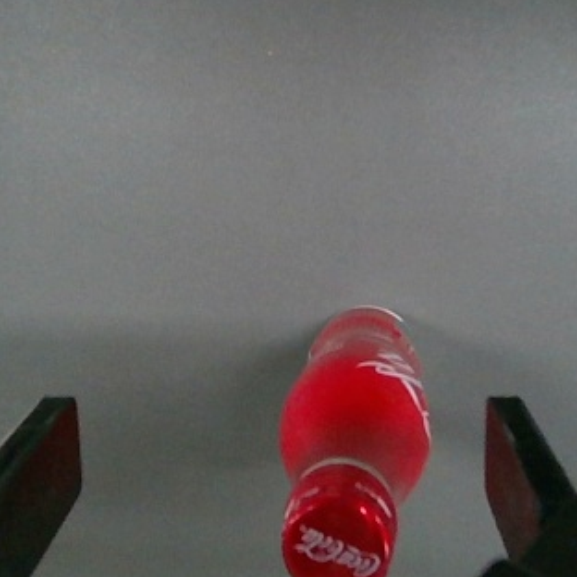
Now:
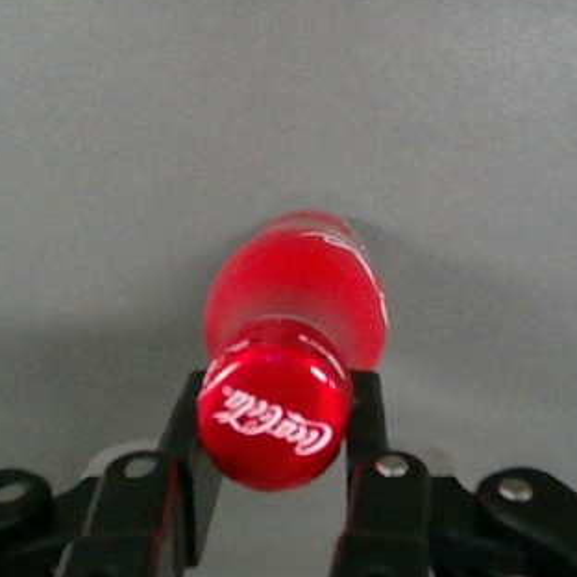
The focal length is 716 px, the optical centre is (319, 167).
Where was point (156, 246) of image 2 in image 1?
[236, 334]
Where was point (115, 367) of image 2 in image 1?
[203, 444]
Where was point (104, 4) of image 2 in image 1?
[182, 114]
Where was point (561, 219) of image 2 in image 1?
out of view
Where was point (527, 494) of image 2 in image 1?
on the gripper
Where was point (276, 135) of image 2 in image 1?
[343, 229]
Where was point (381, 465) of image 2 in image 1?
on the gripper
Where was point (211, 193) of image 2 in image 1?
[285, 284]
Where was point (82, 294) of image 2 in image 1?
[171, 379]
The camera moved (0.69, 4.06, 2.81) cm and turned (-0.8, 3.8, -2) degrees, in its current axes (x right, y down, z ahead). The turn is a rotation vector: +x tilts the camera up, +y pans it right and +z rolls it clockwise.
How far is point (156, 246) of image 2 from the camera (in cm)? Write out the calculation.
Match in image 1: (236, 334)
Lens distortion: small
Without the rotation = (236, 334) rotated by (0.8, -3.8, 2) degrees = (182, 321)
Shift in y = 321 - 246 = 75 px
Pixels from centre = 321 - 167 = 154 px
Depth = (focal length * move down - pixels from centre * move ahead) / shift = (716 * 4.06 - 154 * 2.81) / 75 = (2906.96 - 432.74) / 75 = 2474.22 / 75 = 33.0 cm
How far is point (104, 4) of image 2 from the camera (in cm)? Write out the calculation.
Match in image 1: (182, 114)
Lens distortion: small
Without the rotation = (182, 114) rotated by (0.8, -3.8, 2) degrees = (134, 97)
Shift in y = 97 - 4 = 93 px
Pixels from centre = 97 - 167 = -70 px
Depth = (focal length * move down - pixels from centre * move ahead) / shift = (716 * 4.06 - (-70) * 2.81) / 93 = (2906.96 - (-196.7)) / 93 = 3103.66 / 93 = 33.4 cm
